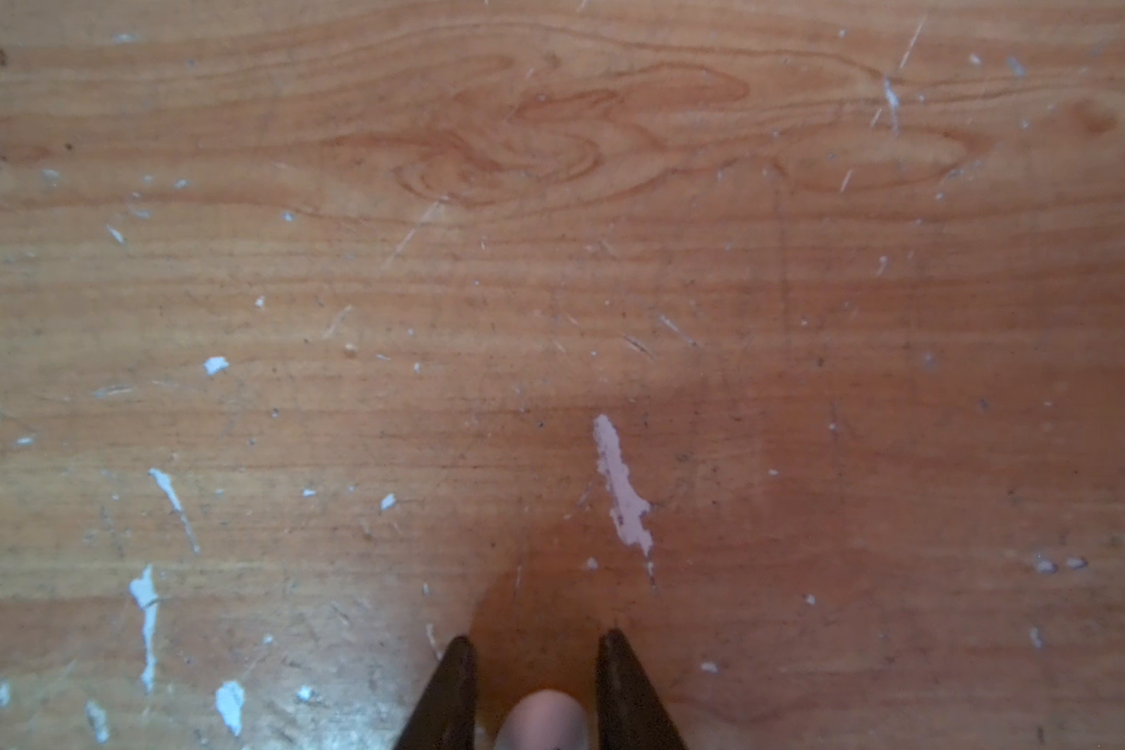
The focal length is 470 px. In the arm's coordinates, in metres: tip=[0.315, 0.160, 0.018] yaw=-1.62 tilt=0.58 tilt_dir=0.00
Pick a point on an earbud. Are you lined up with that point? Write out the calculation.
Earbud: pixel (543, 734)
Where the gripper would land: (535, 647)
Gap right in the picture ≈ 0.003 m
Gap up in the picture ≈ -0.013 m
Picture right, in the arm's axes = (cos(yaw), sin(yaw)) = (cos(-1.62), sin(-1.62)) = (-0.049, -0.999)
Picture up, in the arm's axes = (-sin(yaw), cos(yaw)) = (0.999, -0.049)
Move = gap right × picture right + gap up × picture up = 0.003 × (-0.049, -0.999) + (-0.013) × (0.999, -0.049) = (-0.013, -0.002) m
Goal = tip + move = (0.315, 0.160) + (-0.013, -0.002) = (0.302, 0.158) m
Length of the move = √((-0.013)² + (-0.002)²) = 0.013 m
Lined up (within 0.02 m)? 0.013 < 0.02, so yes
